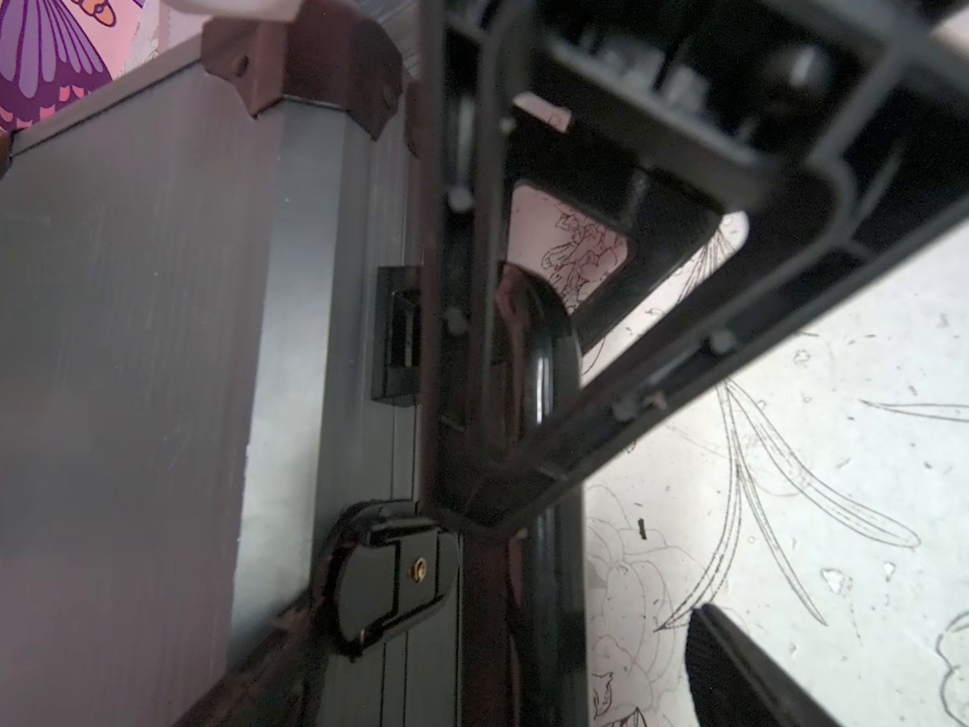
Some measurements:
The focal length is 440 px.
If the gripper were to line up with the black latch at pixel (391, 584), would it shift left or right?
Pretty sure it's left.
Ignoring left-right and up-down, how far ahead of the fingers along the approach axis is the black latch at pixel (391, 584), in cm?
Around 1.1cm forward.
